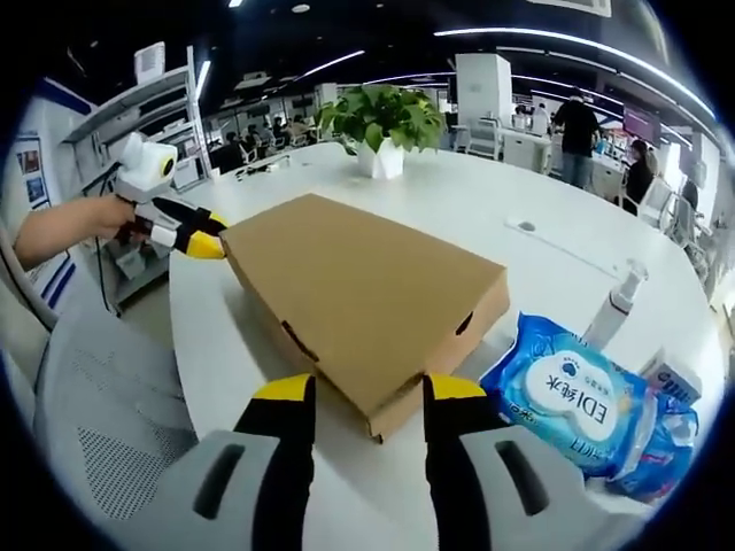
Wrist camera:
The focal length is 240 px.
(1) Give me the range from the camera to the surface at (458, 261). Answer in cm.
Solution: About 16.7 centimeters.
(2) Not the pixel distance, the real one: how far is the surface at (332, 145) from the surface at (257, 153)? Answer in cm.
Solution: I get 415.4 centimeters.
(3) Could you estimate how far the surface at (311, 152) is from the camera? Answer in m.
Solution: Roughly 1.335 meters from the viewpoint.
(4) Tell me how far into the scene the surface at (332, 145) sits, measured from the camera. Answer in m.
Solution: Looks like 1.480 meters.
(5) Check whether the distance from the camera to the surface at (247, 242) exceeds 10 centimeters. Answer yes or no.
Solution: yes
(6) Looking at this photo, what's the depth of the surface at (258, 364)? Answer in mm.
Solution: 224 millimeters, roughly.
